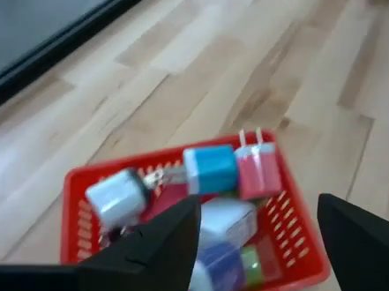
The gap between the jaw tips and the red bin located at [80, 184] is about 142 millimetres.
